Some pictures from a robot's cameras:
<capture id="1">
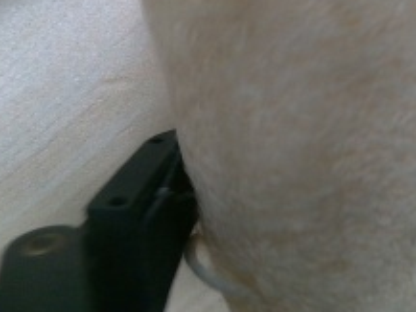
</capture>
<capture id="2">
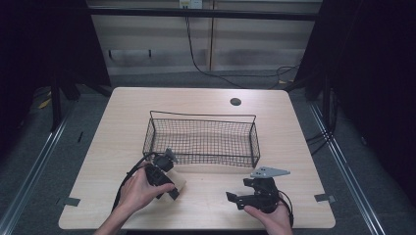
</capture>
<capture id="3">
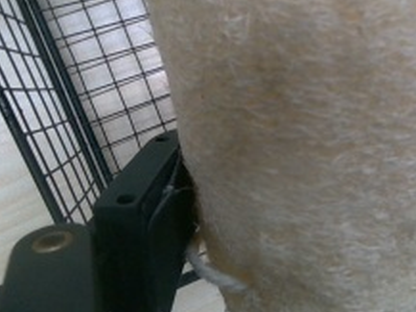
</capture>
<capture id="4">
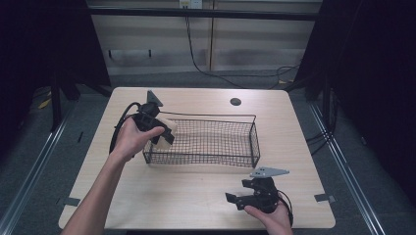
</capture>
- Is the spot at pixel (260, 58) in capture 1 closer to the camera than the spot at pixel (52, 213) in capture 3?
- yes
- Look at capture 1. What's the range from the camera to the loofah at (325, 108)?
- 54 mm
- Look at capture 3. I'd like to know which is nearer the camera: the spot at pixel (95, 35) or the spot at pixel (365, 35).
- the spot at pixel (365, 35)
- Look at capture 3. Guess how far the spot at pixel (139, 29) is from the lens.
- 200 mm
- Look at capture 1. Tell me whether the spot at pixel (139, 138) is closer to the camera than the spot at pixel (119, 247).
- no
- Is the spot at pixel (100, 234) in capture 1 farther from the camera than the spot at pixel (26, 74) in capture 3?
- no
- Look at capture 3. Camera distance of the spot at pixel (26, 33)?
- 194 mm
